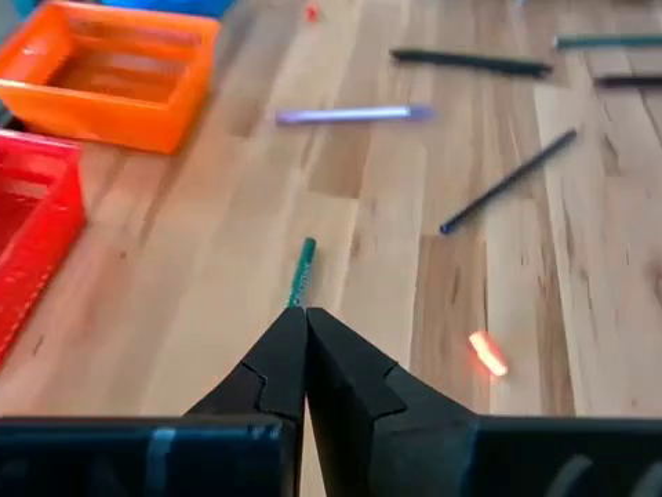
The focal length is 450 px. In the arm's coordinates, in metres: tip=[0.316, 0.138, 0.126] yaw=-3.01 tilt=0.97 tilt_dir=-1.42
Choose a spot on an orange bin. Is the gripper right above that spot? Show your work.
Orange bin: at (97, 73)
Going straight down, the gripper lands at: (300, 455)
Gap right in the picture ~ -0.170 m
Gap up in the picture ~ 0.312 m
Picture right, in the arm's axes = (cos(yaw), sin(yaw)) = (cos(-3.01), sin(-3.01)) = (-0.991, -0.131)
Picture up, in the arm's axes = (-sin(yaw), cos(yaw)) = (0.131, -0.991)
Move = gap right * picture right + gap up * picture up = -0.170 * (-0.991, -0.131) + 0.312 * (0.131, -0.991) = (0.209, -0.287) m
Goal = tip + move = (0.316, 0.138) + (0.209, -0.287) = (0.525, -0.149) m
Length of the move = sqrt(0.209**2 + (-0.287)**2) = 0.355 m
Lined up (within 0.02 m)? 0.355 >= 0.02, so no
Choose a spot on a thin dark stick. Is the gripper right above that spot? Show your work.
Thin dark stick: at (566, 138)
Going straight down, the gripper lands at: (300, 455)
Gap right in the picture ~ 0.219 m
Gap up in the picture ~ 0.228 m
Picture right, in the arm's axes = (cos(yaw), sin(yaw)) = (cos(-3.01), sin(-3.01)) = (-0.991, -0.131)
Picture up, in the arm's axes = (-sin(yaw), cos(yaw)) = (0.131, -0.991)
Move = gap right * picture right + gap up * picture up = 0.219 * (-0.991, -0.131) + 0.228 * (0.131, -0.991) = (-0.187, -0.255) m
Goal = tip + move = (0.316, 0.138) + (-0.187, -0.255) = (0.129, -0.117) m
Length of the move = sqrt((-0.187)**2 + (-0.255)**2) = 0.316 m
Lined up (within 0.02 m)? 0.316 >= 0.02, so no
